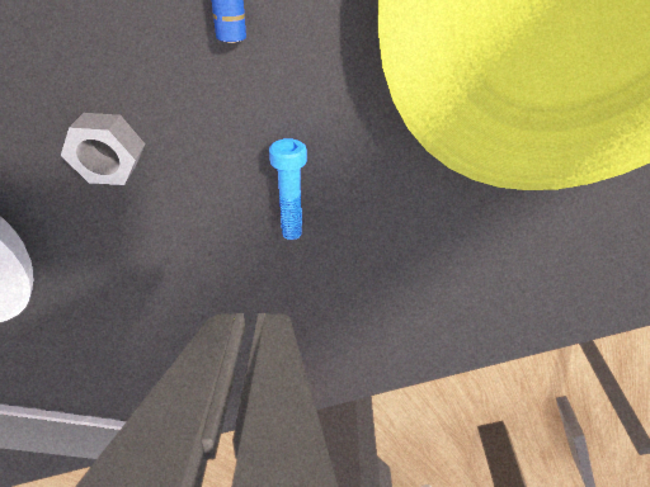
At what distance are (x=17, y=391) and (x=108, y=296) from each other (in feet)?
0.508

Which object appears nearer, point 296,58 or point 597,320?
point 296,58

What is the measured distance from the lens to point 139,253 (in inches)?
8.88

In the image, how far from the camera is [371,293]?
0.818ft

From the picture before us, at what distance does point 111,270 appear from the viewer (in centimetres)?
23.4

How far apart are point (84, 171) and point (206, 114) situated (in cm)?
5.7

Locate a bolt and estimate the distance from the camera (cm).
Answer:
(290,183), 18.1 cm

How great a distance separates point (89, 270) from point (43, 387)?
0.151 m

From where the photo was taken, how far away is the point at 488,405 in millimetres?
2248

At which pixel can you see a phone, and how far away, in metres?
(55,431), 0.352 metres

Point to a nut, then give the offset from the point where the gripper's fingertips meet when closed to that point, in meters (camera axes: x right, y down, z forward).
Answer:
(95, 160), offset (-0.083, -0.053, 0.088)

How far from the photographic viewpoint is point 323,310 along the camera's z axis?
0.259 metres

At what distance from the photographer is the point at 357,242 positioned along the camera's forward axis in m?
0.222

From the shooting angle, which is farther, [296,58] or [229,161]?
[229,161]

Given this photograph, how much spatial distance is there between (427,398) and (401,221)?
2205 mm

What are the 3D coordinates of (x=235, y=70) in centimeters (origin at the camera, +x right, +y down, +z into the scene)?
(-3.4, -6.7, 16.1)

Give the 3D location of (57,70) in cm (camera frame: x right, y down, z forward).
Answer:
(-10.3, -6.6, 16.1)

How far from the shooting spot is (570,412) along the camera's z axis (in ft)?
6.950

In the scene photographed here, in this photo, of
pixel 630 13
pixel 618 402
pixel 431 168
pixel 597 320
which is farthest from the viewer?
pixel 618 402

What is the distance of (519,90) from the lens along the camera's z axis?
0.536ft
